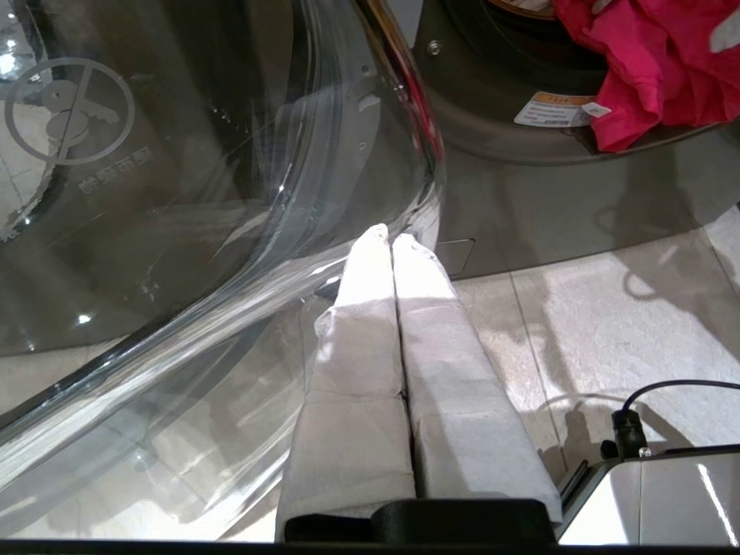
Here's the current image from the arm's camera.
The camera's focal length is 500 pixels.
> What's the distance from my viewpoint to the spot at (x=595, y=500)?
The spot at (x=595, y=500) sits about 17.7 in away.
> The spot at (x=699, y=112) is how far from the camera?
About 19.7 in from the camera.
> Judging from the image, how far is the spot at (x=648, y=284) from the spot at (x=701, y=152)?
Estimated: 11.3 in.
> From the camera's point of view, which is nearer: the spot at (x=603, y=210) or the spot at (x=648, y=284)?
The spot at (x=603, y=210) is nearer the lens.
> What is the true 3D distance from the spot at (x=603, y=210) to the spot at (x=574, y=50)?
I get 10.0 in.
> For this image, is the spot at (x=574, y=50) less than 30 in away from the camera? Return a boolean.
true
